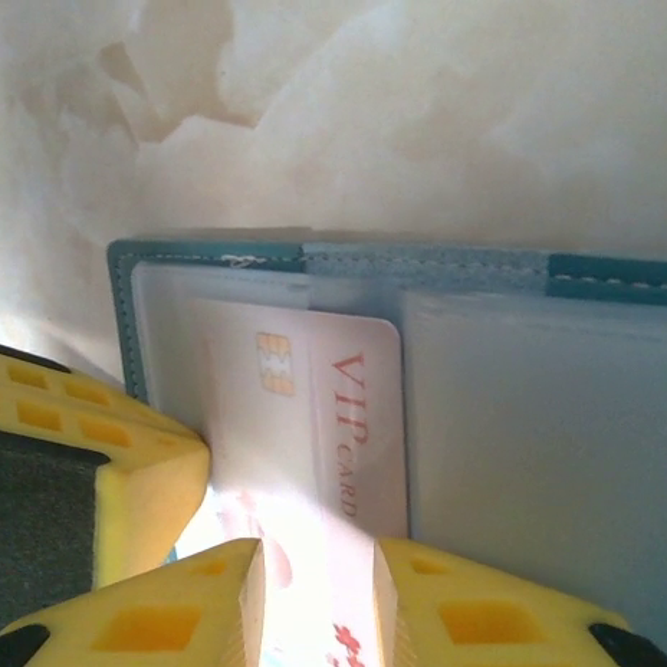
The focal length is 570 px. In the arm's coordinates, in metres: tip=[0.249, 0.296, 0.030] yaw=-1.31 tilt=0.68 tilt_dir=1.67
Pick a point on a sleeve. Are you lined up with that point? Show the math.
Sleeve: at (332, 419)
Going straight down, the gripper lands at: (366, 524)
Offset right in the picture ~ -0.008 m
Offset up in the picture ~ 0.019 m
Picture right, in the arm's axes = (cos(yaw), sin(yaw)) = (cos(-1.31), sin(-1.31)) = (0.258, -0.966)
Picture up, in the arm's axes = (-sin(yaw), cos(yaw)) = (0.966, 0.258)
Move = offset right * picture right + offset up * picture up = -0.008 * (0.258, -0.966) + 0.019 * (0.966, 0.258) = (0.016, 0.013) m
Goal = tip + move = (0.249, 0.296) + (0.016, 0.013) = (0.265, 0.309) m
Length of the move = sqrt(0.016**2 + 0.013**2) = 0.021 m
Lined up (within 0.02 m)? 0.021 >= 0.02, so no
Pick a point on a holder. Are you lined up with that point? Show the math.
Holder: at (661, 273)
Going straight down, the gripper lands at: (366, 524)
Offset right in the picture ~ 0.038 m
Offset up in the picture ~ 0.050 m
Picture right, in the arm's axes = (cos(yaw), sin(yaw)) = (cos(-1.31), sin(-1.31)) = (0.258, -0.966)
Picture up, in the arm's axes = (-sin(yaw), cos(yaw)) = (0.966, 0.258)
Move = offset right * picture right + offset up * picture up = 0.038 * (0.258, -0.966) + 0.050 * (0.966, 0.258) = (0.058, -0.024) m
Goal = tip + move = (0.249, 0.296) + (0.058, -0.024) = (0.307, 0.272) m
Length of the move = sqrt(0.058**2 + (-0.024)**2) = 0.063 m
Lined up (within 0.02 m)? 0.063 >= 0.02, so no
